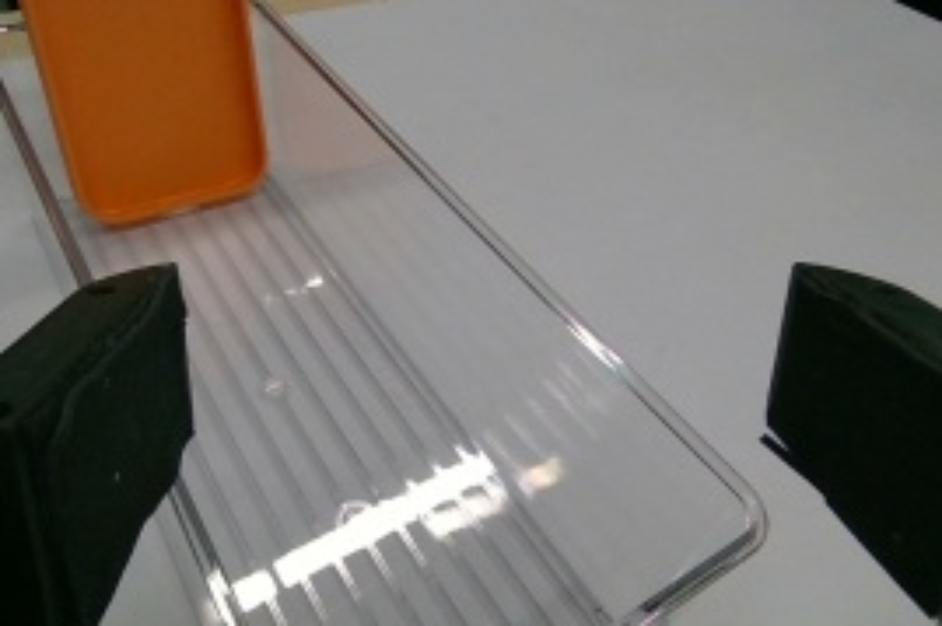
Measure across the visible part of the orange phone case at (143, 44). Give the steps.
Actual size ≈ 7.3 cm
Edge pixels: (36, 58), (247, 31)
Size in the image = √((247 − 36)² + (58 − 31)²) = 213 px
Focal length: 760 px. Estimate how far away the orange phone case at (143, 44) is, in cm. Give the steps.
Depth = focal length × actual size ÷ size in the image = 760 × 7.3 ÷ 213 = 26.0 cm
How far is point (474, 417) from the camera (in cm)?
24.8
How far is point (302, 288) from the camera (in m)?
0.281
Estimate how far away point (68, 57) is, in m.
0.258
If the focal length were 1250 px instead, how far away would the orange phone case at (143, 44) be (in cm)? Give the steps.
Depth = focal length × actual size ÷ size in the image = 1250 × 7.3 ÷ 213 = 42.8 cm
